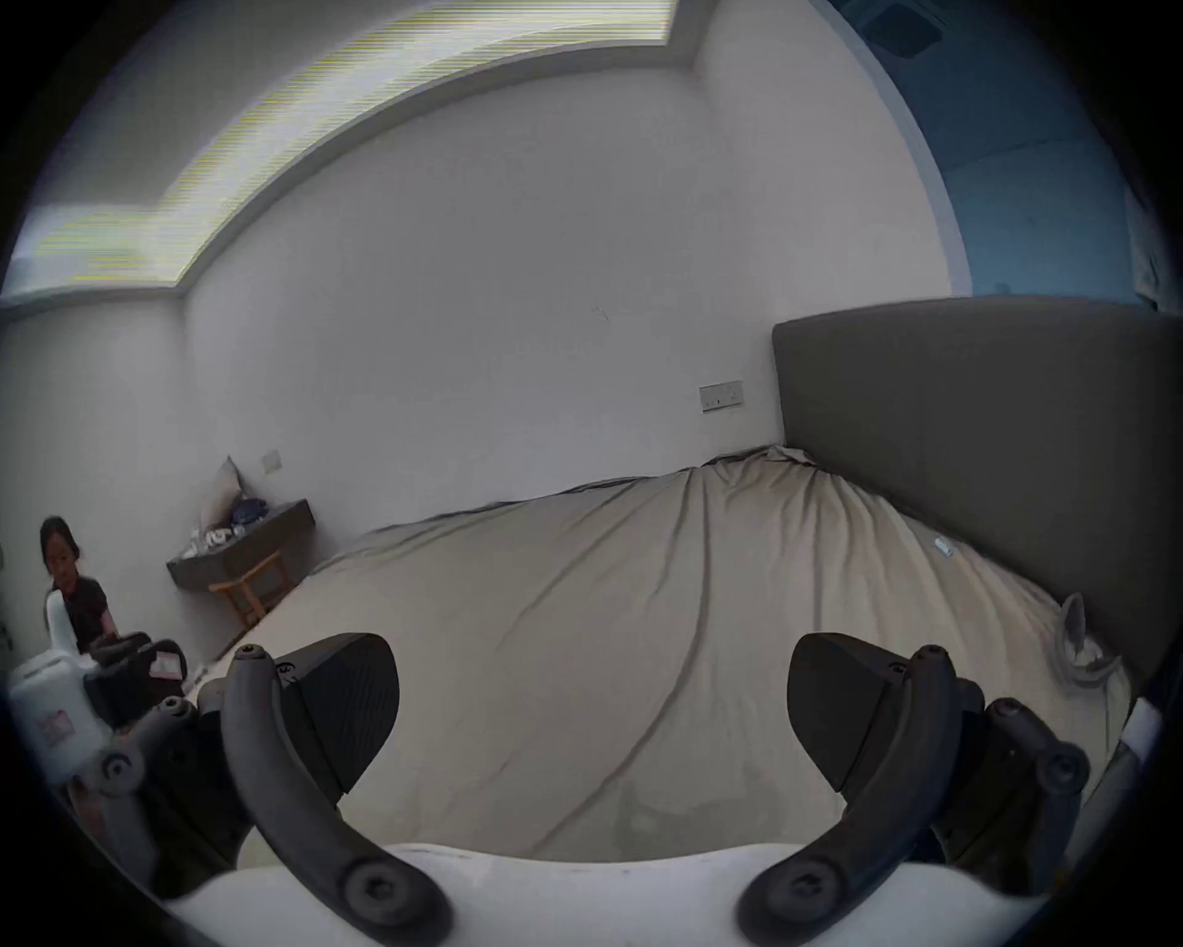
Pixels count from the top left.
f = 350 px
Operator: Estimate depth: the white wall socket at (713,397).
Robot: about 128.7 centimetres
